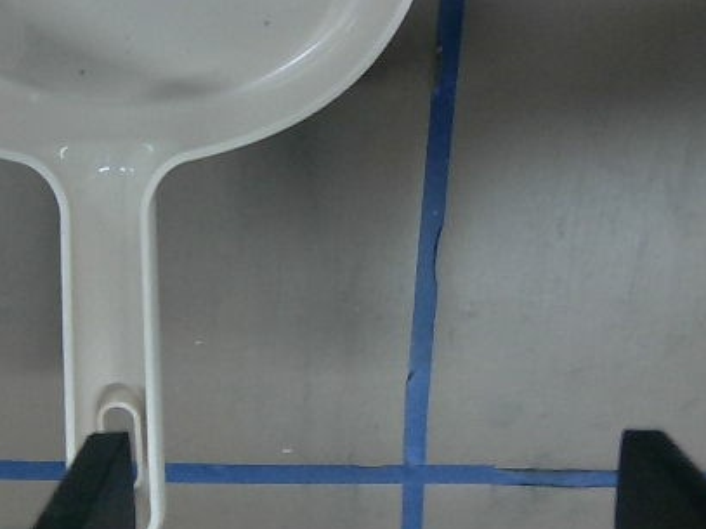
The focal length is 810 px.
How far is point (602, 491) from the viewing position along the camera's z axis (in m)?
0.39

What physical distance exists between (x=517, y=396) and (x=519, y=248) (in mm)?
69

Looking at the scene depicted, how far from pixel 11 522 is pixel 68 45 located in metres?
0.22

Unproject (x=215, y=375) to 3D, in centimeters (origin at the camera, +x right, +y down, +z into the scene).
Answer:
(-6.0, 4.8, 35.2)

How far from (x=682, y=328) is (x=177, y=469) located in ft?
0.77

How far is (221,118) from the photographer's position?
0.29 metres

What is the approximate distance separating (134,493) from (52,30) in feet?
0.70

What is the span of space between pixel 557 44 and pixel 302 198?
0.12 meters

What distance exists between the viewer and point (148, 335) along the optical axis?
26.4cm

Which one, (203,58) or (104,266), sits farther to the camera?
(203,58)

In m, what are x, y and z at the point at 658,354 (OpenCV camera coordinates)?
(0.136, 0.040, 0.368)

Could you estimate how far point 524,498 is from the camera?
0.39 metres

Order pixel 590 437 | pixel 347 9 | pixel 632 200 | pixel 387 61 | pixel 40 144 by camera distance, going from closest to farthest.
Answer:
1. pixel 40 144
2. pixel 347 9
3. pixel 387 61
4. pixel 632 200
5. pixel 590 437

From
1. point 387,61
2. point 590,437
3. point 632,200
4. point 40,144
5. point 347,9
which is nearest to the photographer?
point 40,144

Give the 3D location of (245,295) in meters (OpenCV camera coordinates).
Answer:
(-0.046, 0.013, 0.342)

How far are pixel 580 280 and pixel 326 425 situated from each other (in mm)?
128

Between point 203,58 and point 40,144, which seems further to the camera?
point 203,58

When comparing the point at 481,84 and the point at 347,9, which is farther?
the point at 481,84

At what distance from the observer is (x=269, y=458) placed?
0.37 metres

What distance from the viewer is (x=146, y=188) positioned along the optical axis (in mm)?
259

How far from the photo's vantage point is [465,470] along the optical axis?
378 mm

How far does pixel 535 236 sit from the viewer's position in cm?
34.6

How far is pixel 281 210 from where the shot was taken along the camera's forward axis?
33.2 cm
